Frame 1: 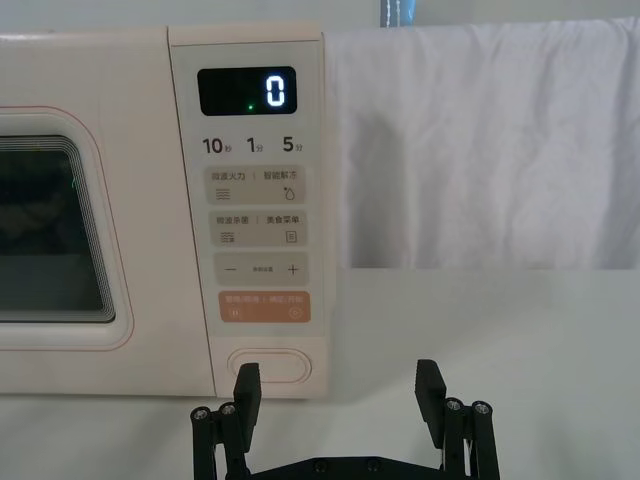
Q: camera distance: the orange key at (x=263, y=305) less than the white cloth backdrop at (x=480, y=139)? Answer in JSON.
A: {"value": true}
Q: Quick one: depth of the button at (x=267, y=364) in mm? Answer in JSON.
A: {"value_mm": 271}
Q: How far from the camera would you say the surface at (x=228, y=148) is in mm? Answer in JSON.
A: {"value_mm": 220}
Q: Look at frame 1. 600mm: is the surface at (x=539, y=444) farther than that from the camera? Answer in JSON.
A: {"value": false}
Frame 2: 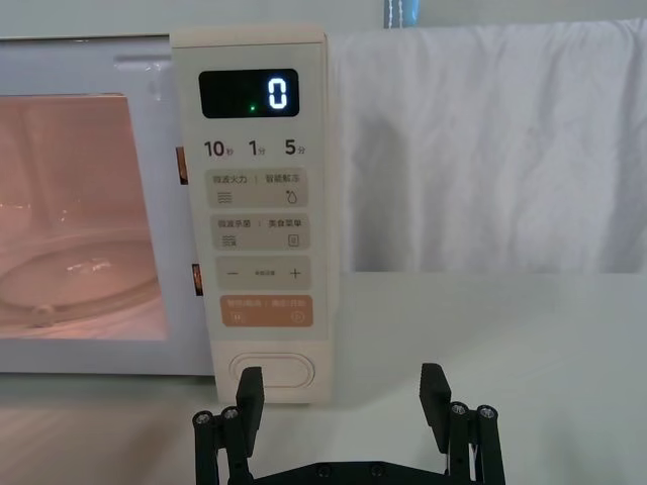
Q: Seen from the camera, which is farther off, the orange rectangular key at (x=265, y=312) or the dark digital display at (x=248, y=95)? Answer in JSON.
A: {"value": "orange rectangular key"}
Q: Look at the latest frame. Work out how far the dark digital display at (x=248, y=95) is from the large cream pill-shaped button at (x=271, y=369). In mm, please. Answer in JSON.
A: {"value_mm": 175}
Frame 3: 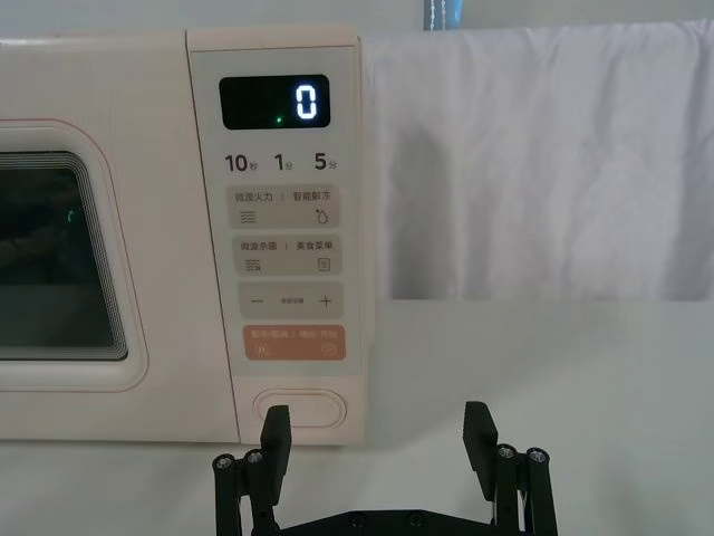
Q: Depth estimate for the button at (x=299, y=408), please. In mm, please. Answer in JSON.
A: {"value_mm": 271}
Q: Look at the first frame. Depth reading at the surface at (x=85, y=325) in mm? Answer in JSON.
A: {"value_mm": 271}
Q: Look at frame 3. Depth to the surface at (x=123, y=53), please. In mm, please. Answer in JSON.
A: {"value_mm": 205}
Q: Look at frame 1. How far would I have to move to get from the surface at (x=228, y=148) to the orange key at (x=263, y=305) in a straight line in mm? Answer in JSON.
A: {"value_mm": 100}
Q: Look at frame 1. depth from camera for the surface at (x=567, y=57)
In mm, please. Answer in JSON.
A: {"value_mm": 494}
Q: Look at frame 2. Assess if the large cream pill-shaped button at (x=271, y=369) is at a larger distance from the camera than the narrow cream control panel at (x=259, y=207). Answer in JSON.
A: {"value": true}
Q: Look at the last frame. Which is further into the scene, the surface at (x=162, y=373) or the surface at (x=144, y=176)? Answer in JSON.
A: {"value": "surface at (x=162, y=373)"}
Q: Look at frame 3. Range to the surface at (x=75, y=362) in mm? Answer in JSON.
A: {"value_mm": 273}
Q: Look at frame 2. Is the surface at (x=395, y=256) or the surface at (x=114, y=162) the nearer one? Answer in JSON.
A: {"value": "surface at (x=114, y=162)"}
